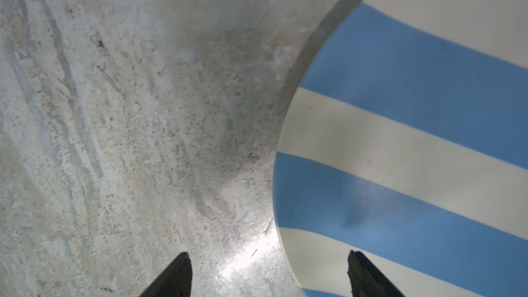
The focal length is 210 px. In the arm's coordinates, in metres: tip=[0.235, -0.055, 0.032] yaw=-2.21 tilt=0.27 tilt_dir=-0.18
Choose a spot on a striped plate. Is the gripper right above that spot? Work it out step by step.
Striped plate: pixel (431, 153)
Spot straight below the gripper: (272, 225)
Error right in the image ~ 0.076 m
Error up in the image ~ 0.043 m
Image right, in the arm's axes = (cos(yaw), sin(yaw)) = (cos(-2.21), sin(-2.21)) = (-0.597, -0.803)
Image up, in the arm's axes = (-sin(yaw), cos(yaw)) = (0.803, -0.597)
Move = error right * image right + error up * image up = 0.076 * (-0.597, -0.803) + 0.043 * (0.803, -0.597) = (-0.011, -0.087) m
New position = tip + move = (0.235, -0.055) + (-0.011, -0.087) = (0.224, -0.142) m
Distance to move = sqrt((-0.011)**2 + (-0.087)**2) = 0.088 m
Lined up (within 0.02 m)? 0.088 >= 0.02, so no
